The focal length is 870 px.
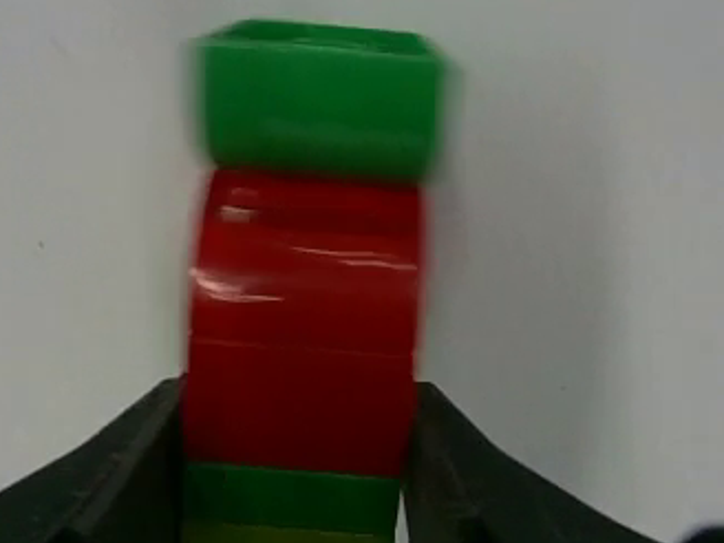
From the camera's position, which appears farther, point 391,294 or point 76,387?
point 76,387

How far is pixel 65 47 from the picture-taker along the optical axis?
0.16 meters

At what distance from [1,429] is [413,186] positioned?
0.12m

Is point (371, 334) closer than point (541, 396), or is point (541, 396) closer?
point (371, 334)

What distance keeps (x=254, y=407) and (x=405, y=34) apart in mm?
76

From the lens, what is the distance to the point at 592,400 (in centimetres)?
19.0

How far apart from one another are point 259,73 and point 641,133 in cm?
9.0

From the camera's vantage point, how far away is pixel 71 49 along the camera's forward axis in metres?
0.16

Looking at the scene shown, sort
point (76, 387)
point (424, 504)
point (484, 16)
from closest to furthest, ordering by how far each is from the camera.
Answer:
point (424, 504) → point (484, 16) → point (76, 387)

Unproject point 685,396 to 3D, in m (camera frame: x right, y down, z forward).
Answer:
(0.070, 0.027, 0.189)

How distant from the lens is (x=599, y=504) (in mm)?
199

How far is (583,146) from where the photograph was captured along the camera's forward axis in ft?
0.56

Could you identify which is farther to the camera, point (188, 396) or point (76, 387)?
point (76, 387)

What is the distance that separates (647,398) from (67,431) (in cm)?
12.9

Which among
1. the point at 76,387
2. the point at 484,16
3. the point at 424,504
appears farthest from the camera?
the point at 76,387

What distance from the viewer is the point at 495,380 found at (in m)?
0.19

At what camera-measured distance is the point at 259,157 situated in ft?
0.38

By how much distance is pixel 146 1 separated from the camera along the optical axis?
0.529 feet

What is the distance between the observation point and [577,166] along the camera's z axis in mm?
172

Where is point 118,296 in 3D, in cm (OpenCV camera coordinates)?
(-5.1, 0.5, 18.1)

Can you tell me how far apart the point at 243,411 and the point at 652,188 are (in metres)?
0.10

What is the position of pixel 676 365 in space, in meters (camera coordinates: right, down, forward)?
(0.067, 0.020, 0.187)
